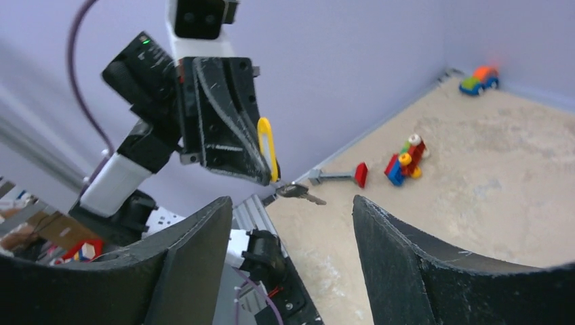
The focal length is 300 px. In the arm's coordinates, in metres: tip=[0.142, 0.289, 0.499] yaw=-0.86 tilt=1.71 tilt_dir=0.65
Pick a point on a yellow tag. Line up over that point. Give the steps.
Yellow tag: pixel (264, 126)
Where the gripper would land: below the picture
Gap right in the picture ≈ -0.017 m
Gap up in the picture ≈ 0.089 m
Picture right, in the arm's axes = (cos(yaw), sin(yaw)) = (cos(-0.86), sin(-0.86)) = (0.652, -0.758)
Picture up, in the arm's axes = (-sin(yaw), cos(yaw)) = (0.758, 0.652)
Move = gap right * picture right + gap up * picture up = -0.017 * (0.652, -0.758) + 0.089 * (0.758, 0.652) = (0.056, 0.071) m
Target = tip + move = (0.142, 0.289) + (0.056, 0.071) = (0.198, 0.360) m
Length of the move = sqrt(0.056^2 + 0.071^2) = 0.090 m
Lined up before moving (within 0.02 m)? 0.090 >= 0.02, so no
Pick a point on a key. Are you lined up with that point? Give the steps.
Key: pixel (294, 189)
Where the gripper would land: below the picture
Gap right in the picture ≈ -0.018 m
Gap up in the picture ≈ 0.075 m
Picture right, in the arm's axes = (cos(yaw), sin(yaw)) = (cos(-0.86), sin(-0.86)) = (0.652, -0.758)
Picture up, in the arm's axes = (-sin(yaw), cos(yaw)) = (0.758, 0.652)
Move = gap right * picture right + gap up * picture up = -0.018 * (0.652, -0.758) + 0.075 * (0.758, 0.652) = (0.045, 0.063) m
Target = tip + move = (0.142, 0.289) + (0.045, 0.063) = (0.187, 0.352) m
Length of the move = sqrt(0.045^2 + 0.063^2) = 0.077 m
Lined up (within 0.02 m)? 0.077 >= 0.02, so no
